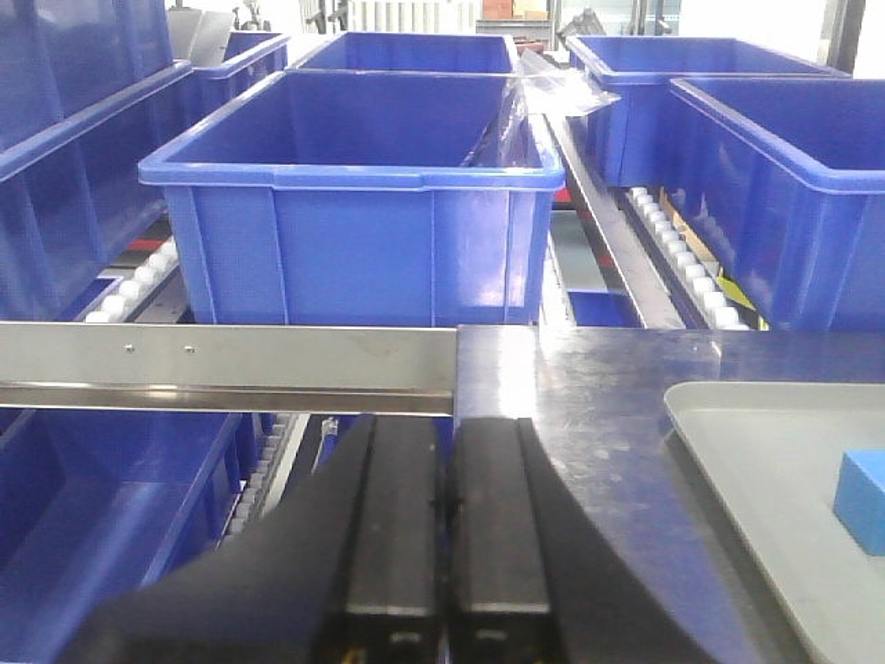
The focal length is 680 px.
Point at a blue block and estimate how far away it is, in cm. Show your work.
Position in the image: (864, 502)
Edge pixels: (858, 450), (858, 545)
Size in pixels = 545 - 450 = 95 px
True size ≈ 4.4 cm
Depth = focal length × true size / size in pixels = 680 × 4.4 / 95 = 31.5 cm
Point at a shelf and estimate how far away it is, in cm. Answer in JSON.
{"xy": [223, 363], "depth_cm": 62.0}
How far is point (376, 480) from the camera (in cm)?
9.8
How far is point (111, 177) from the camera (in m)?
0.753
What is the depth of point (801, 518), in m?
0.342
